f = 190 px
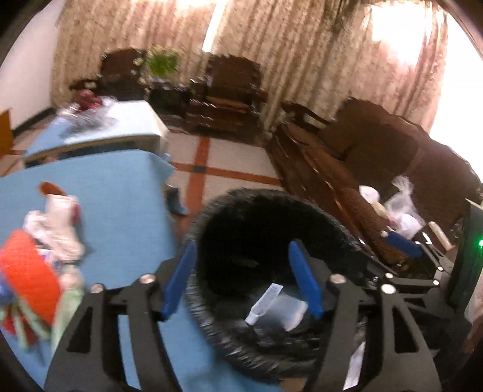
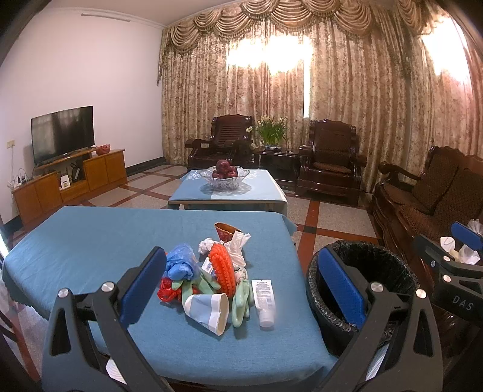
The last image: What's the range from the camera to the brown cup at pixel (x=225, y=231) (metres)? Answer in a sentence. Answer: That's 0.493 metres.
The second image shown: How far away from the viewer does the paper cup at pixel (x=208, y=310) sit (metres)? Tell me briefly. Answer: Roughly 0.285 metres.
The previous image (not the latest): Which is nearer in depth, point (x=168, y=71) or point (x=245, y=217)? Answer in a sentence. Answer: That would be point (x=245, y=217).
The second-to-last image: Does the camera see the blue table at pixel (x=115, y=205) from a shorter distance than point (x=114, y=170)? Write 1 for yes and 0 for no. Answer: 1
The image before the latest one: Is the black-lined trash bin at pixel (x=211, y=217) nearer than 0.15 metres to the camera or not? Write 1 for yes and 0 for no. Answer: 0
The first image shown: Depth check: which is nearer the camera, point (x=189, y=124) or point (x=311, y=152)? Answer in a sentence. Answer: Point (x=311, y=152) is in front.
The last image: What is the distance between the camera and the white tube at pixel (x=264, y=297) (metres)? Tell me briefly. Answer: Roughly 0.364 metres from the viewpoint.
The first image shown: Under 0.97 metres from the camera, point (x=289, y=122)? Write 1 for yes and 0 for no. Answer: 0
